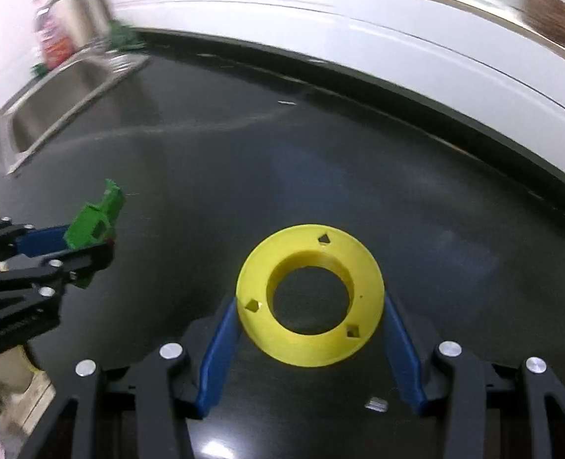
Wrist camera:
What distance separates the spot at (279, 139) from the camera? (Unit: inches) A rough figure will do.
Along the camera's viewing axis, the spot at (279, 139) is 14 inches out.
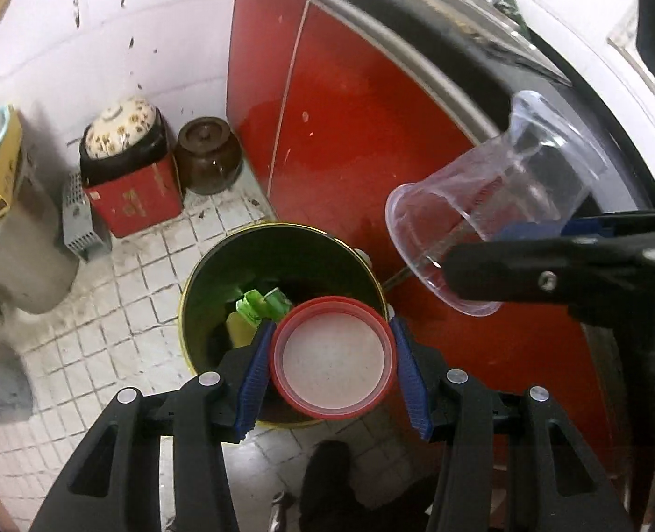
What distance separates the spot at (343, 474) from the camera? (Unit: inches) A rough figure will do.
Along the camera's viewing axis, the spot at (343, 474) is 24 inches out.
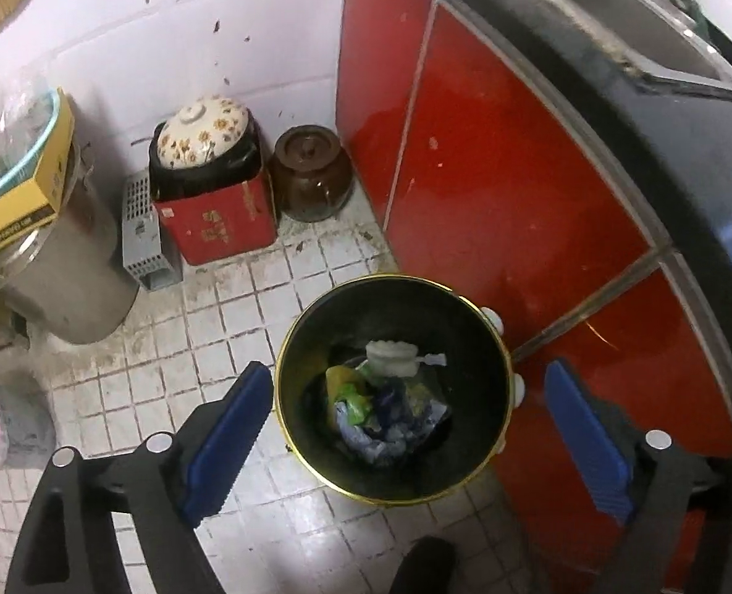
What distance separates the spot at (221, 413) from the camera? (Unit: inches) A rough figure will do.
Along the camera's viewing axis, the spot at (221, 413) is 4 inches out.
